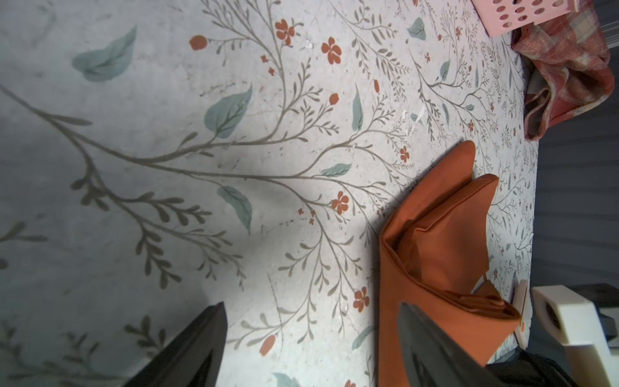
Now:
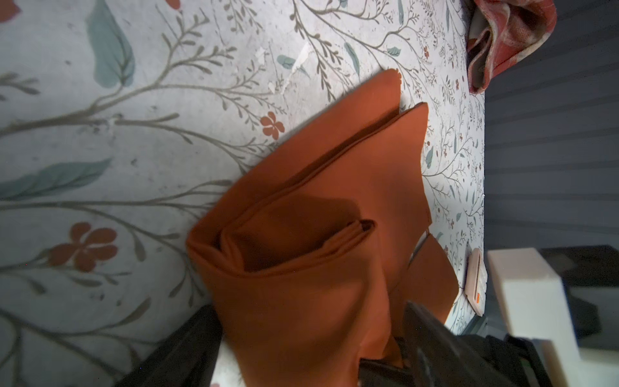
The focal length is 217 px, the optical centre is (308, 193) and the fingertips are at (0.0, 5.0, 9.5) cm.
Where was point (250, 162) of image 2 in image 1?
[394, 174]
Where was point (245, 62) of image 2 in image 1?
[397, 117]
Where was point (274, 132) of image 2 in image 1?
[405, 158]
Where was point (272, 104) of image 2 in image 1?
[406, 141]
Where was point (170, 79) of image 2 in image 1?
[372, 127]
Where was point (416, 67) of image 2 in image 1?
[484, 118]
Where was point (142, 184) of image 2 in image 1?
[358, 177]
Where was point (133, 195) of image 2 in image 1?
[355, 182]
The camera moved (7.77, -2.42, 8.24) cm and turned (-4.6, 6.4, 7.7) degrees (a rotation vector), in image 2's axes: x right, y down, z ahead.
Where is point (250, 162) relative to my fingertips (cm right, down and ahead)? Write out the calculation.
Same point in image 1: (394, 174)
Lens distortion: small
With the camera's turn undone = (394, 174) rotated by (4.6, -6.4, -7.7) degrees = (364, 148)
Parallax in x = 364 − 250 = 114 px
Pixels from centre = 364 − 308 = 56 px
Depth = (focal length × move right − pixels from centre × move ahead) ÷ parallax = (217 × 7.77 − 56 × 8.24) ÷ 114 = (1686.09 − 461.44) ÷ 114 = 1224.65 ÷ 114 = 10.7 cm
Right of the camera = (x − centre x) × depth ÷ focal length = (250 − 308) × 10.7 ÷ 217 = -2.9 cm
Down from the camera = (y − centre y) × depth ÷ focal length = (162 − 193) × 10.7 ÷ 217 = -1.5 cm
Offset = (right, down, depth) − fingertips = (-2.9, -1.5, 10.7) − (0.0, 5.0, 9.5) = (-2.9, -6.5, 1.2) cm
Between the fingers? no
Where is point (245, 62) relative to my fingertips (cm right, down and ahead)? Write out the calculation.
Same point in image 1: (397, 117)
Lens distortion: small
With the camera's turn undone = (397, 117) rotated by (4.6, -6.4, -7.7) degrees = (360, 90)
Parallax in x = 360 − 245 = 115 px
Pixels from centre = 360 − 308 = 52 px
Depth = (focal length × move right − pixels from centre × move ahead) ÷ parallax = (217 × 7.77 − 52 × 8.24) ÷ 115 = (1686.09 − 428.48) ÷ 115 = 1257.61 ÷ 115 = 10.9 cm
Right of the camera ≈ -3.2 cm
Down from the camera ≈ -6.1 cm
Offset = (right, down, depth) − fingertips = (-3.2, -6.1, 10.9) − (0.0, 5.0, 9.5) = (-3.2, -11.1, 1.4) cm
Between the fingers? no
